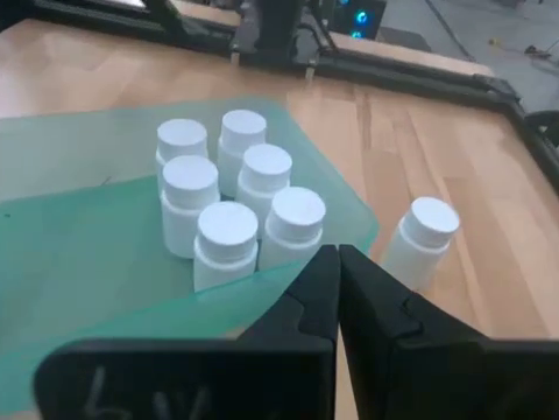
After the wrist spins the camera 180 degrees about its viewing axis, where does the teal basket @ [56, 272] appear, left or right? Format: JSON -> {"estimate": "right"}
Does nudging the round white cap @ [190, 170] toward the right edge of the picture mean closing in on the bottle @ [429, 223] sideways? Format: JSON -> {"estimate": "yes"}
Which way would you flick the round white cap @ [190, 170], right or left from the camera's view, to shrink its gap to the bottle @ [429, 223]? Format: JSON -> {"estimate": "right"}
